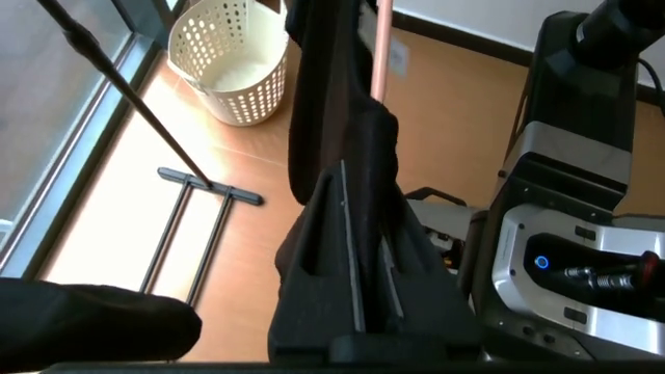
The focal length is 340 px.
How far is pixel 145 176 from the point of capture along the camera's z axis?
124.6 cm

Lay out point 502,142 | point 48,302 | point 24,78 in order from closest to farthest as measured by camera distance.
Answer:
point 48,302 → point 24,78 → point 502,142

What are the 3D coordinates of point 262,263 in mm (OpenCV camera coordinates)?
(-231, 267, 1181)

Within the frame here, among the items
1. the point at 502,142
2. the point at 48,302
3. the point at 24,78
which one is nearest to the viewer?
the point at 48,302

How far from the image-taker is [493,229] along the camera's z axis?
1.511 feet

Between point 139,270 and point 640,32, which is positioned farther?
point 139,270

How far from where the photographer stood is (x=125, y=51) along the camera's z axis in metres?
1.334

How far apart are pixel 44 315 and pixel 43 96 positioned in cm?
109.9

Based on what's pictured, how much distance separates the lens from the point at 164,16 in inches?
48.83

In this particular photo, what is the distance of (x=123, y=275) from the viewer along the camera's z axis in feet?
3.748

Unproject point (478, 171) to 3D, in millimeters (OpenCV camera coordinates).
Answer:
(597, -62, 1330)

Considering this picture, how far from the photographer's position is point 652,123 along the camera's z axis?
1415 millimetres

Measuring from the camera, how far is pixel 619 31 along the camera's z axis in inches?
16.87

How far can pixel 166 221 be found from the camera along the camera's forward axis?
3.945 feet

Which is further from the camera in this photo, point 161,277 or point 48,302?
point 161,277

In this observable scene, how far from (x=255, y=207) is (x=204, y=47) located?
62.3cm

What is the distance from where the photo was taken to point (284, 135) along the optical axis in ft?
4.363

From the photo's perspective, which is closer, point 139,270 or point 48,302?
point 48,302

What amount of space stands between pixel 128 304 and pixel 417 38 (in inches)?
59.66

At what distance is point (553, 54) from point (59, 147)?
4.845ft

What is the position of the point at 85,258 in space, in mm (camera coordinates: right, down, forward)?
(-836, 244, 1151)

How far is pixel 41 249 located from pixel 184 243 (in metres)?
0.460

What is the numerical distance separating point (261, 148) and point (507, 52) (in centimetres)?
113.8
